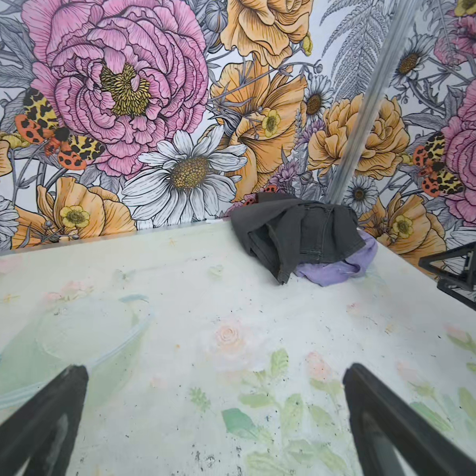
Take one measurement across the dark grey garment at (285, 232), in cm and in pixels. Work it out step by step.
Physical size ≈ 28.4 cm
Opposite edges: (245, 249), (346, 207)
Size in the image = √((346 − 245)² + (249 − 207)²) = 109 px
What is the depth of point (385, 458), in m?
0.080
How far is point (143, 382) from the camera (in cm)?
38.5
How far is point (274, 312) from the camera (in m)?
0.519
